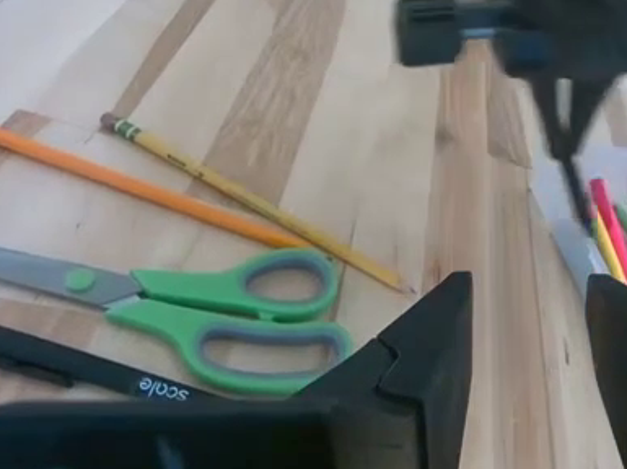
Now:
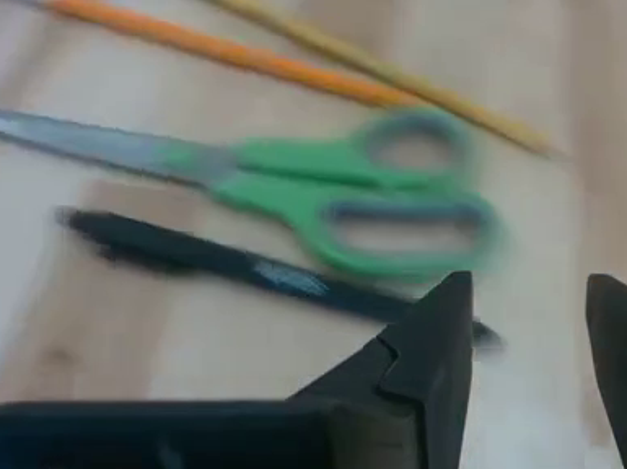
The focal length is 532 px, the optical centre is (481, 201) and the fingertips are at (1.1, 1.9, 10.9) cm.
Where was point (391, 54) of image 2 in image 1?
[281, 199]
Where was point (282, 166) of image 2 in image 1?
[173, 294]
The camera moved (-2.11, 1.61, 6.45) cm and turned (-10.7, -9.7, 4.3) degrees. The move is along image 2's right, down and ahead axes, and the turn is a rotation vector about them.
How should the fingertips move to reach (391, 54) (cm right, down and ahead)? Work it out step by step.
In image 1: (281, 199)
Lens distortion: small
With the camera's turn undone = (281, 199) rotated by (10.7, 9.7, -4.3) degrees = (373, 112)
Shift in y = 112 − 54 = 58 px
Pixels from centre = 112 − 201 = -89 px
Depth = (focal length × move down − pixels from centre × move ahead) / shift = (532 × 1.61 − (-89) × 6.45) / 58 = (856.52 − (-574.05)) / 58 = 1430.57 / 58 = 24.7 cm
Right of the camera = (x − centre x) × depth / focal length = (391 − 481) × 24.7 / 532 = -4.2 cm
Down from the camera = (y − centre y) × depth / focal length = (54 − 201) × 24.7 / 532 = -6.8 cm
From the fingertips = (right, down, depth) − fingertips = (-4.2, -6.8, 24.7) − (1.1, 1.9, 10.9) = (-5.3, -8.7, 13.8) cm
Between the fingers? no
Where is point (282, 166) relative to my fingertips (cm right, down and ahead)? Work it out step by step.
In image 1: (173, 294)
Lens distortion: small
With the camera's turn undone = (173, 294) rotated by (10.7, 9.7, -4.3) degrees = (291, 208)
Shift in y = 208 − 166 = 42 px
Pixels from centre = 208 − 201 = 7 px
Depth = (focal length × move down − pixels from centre × move ahead) / shift = (532 × 1.61 − 7 × 6.45) / 42 = (856.52 − 45.15) / 42 = 811.37 / 42 = 19.3 cm
Right of the camera = (x − centre x) × depth / focal length = (282 − 481) × 19.3 / 532 = -7.2 cm
Down from the camera = (y − centre y) × depth / focal length = (166 − 201) × 19.3 / 532 = -1.3 cm
From the fingertips = (right, down, depth) − fingertips = (-7.2, -1.3, 19.3) − (1.1, 1.9, 10.9) = (-8.3, -3.2, 8.4) cm
Between the fingers? no
